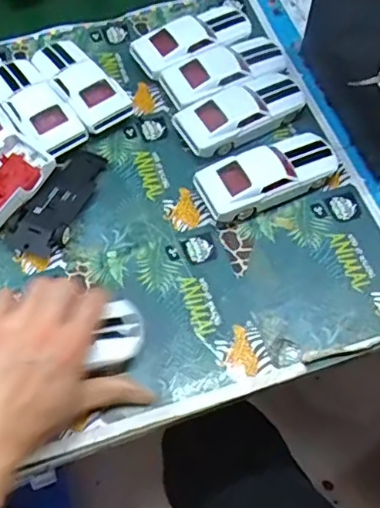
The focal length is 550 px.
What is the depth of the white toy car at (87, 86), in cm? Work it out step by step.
Endpoints: (51, 43), (117, 123)
Actual size ≈ 10.7 cm
Size in the image = √((117 − 51)² + (123 − 43)²) = 104 px
Distance from the camera = focal length × actual size / size in the image = 550 × 10.7 / 104 = 56.6 cm
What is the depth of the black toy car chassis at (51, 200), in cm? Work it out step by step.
Endpoints: (101, 156), (19, 254)
Actual size ≈ 11.8 cm
Size in the image = √((101 − 19)² + (254 − 156)²) = 128 px
Distance from the camera = focal length × actual size / size in the image = 550 × 11.8 / 128 = 50.7 cm
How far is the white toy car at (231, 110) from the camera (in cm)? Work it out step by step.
Endpoints: (184, 141), (297, 84)
Actual size ≈ 12.5 cm
Size in the image = √((297 − 184)² + (141 − 84)²) = 127 px
Distance from the camera = focal length × actual size / size in the image = 550 × 12.5 / 127 = 54.1 cm
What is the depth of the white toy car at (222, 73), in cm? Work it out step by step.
Endpoints: (163, 90), (279, 46)
Actual size ≈ 12.8 cm
Size in the image = √((279 − 163)² + (90 − 46)²) = 124 px
Distance from the camera = focal length × actual size / size in the image = 550 × 12.8 / 124 = 56.8 cm
